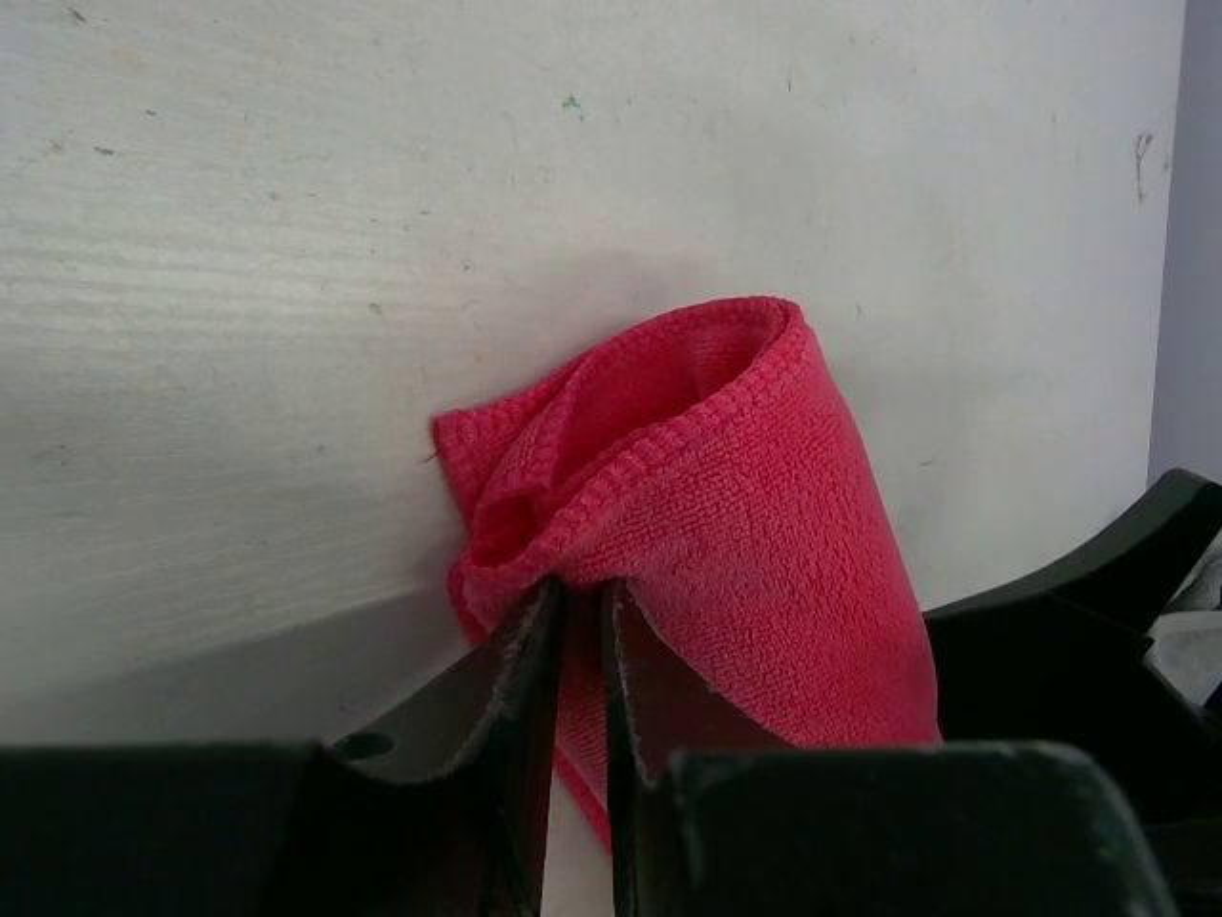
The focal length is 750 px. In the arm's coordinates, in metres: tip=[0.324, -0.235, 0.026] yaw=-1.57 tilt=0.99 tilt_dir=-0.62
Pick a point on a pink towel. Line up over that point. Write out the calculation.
Pink towel: at (690, 463)
Going straight down, the gripper lands at: (582, 587)
Gap right in the picture ≈ 0.007 m
Gap up in the picture ≈ 0.026 m
Picture right, in the arm's axes = (cos(yaw), sin(yaw)) = (cos(-1.57), sin(-1.57)) = (0.001, -1.000)
Picture up, in the arm's axes = (-sin(yaw), cos(yaw)) = (1.000, 0.001)
Move = gap right * picture right + gap up * picture up = 0.007 * (0.001, -1.000) + 0.026 * (1.000, 0.001) = (0.026, -0.007) m
New position = tip + move = (0.324, -0.235) + (0.026, -0.007) = (0.350, -0.242) m
Length of the move = sqrt(0.026^2 + (-0.007)^2) = 0.027 m
Lined up to begin with (within 0.02 m)? 0.027 >= 0.02, so no
